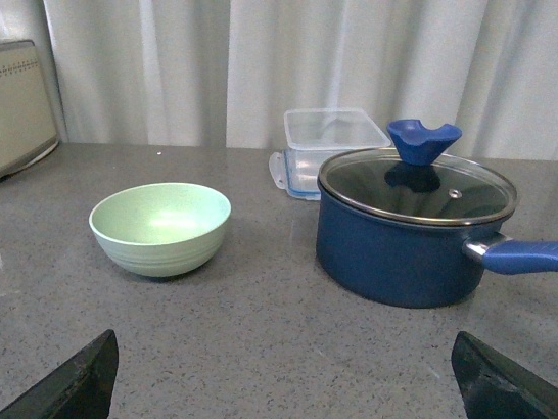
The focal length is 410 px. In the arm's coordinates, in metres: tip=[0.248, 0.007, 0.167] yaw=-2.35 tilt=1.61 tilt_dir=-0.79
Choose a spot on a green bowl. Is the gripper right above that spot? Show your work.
Green bowl: pixel (158, 226)
Going straight down, the gripper lands: below the picture
Error right in the picture ~ -0.103 m
Error up in the picture ~ 0.328 m
Picture right, in the arm's axes = (cos(yaw), sin(yaw)) = (cos(-2.35), sin(-2.35)) = (-0.703, -0.711)
Picture up, in the arm's axes = (-sin(yaw), cos(yaw)) = (0.711, -0.703)
Move = error right * picture right + error up * picture up = -0.103 * (-0.703, -0.711) + 0.328 * (0.711, -0.703) = (0.306, -0.157) m
Target = tip + move = (0.248, 0.007) + (0.306, -0.157) = (0.554, -0.150) m
Length of the move = sqrt(0.306**2 + (-0.157)**2) = 0.344 m
Lined up (within 0.02 m)? 0.344 >= 0.02, so no
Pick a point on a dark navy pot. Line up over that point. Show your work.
Dark navy pot: pixel (411, 232)
Going straight down, the gripper lands: below the picture
Error right in the picture ~ 0.116 m
Error up in the picture ~ 0.199 m
Picture right, in the arm's axes = (cos(yaw), sin(yaw)) = (cos(-2.35), sin(-2.35)) = (-0.703, -0.711)
Picture up, in the arm's axes = (-sin(yaw), cos(yaw)) = (0.711, -0.703)
Move = error right * picture right + error up * picture up = 0.116 * (-0.703, -0.711) + 0.199 * (0.711, -0.703) = (0.060, -0.222) m
Target = tip + move = (0.248, 0.007) + (0.060, -0.222) = (0.308, -0.215) m
Length of the move = sqrt(0.060**2 + (-0.222)**2) = 0.230 m
Lined up already (within 0.02 m)? 0.230 >= 0.02, so no
